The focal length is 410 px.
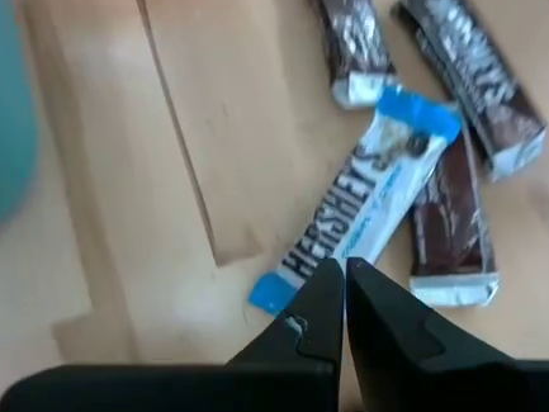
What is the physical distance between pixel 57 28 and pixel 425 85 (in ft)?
0.498

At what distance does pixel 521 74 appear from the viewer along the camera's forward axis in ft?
0.553

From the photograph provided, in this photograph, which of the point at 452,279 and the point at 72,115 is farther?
the point at 72,115

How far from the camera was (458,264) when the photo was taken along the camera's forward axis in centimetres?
13.8

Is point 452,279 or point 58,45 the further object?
point 58,45

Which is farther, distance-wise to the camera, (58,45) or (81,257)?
(58,45)

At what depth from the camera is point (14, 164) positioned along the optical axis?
0.463 ft

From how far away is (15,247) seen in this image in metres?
0.151

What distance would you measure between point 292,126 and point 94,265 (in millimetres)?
88

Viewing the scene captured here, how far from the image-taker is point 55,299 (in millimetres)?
147

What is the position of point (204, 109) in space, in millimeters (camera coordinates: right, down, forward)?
(-27, -38, 165)

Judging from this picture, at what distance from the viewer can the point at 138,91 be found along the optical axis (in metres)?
0.167

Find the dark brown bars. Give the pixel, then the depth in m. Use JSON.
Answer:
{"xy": [458, 226], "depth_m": 0.141}

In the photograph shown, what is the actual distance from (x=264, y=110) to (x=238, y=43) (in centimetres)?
3.2

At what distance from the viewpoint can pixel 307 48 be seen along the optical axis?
0.172 m

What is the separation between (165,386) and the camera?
0.113ft

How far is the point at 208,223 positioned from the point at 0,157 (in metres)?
0.066

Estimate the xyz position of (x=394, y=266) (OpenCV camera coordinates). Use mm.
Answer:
(44, 22, 148)
